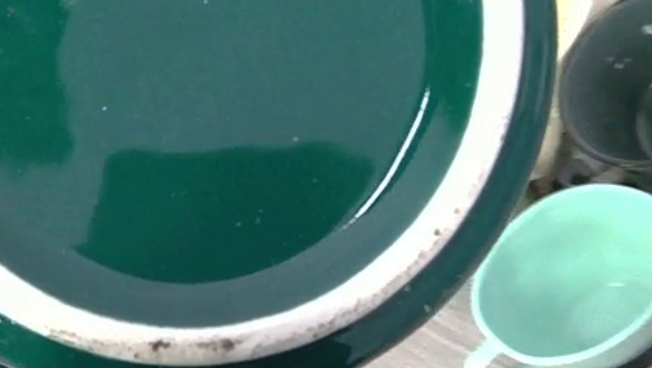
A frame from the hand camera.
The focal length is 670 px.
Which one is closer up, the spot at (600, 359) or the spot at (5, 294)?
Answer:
The spot at (5, 294) is nearer.
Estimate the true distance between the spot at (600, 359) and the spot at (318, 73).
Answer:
Somewhere around 257 mm.
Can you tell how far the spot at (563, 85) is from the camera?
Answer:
Roughly 386 mm from the viewpoint.
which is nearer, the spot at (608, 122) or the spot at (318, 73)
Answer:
The spot at (318, 73), by the look of it.
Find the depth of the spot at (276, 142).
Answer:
That's 98 mm.
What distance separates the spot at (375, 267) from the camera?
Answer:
The depth is 90 mm.
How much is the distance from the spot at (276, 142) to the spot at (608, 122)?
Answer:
Roughly 348 mm.
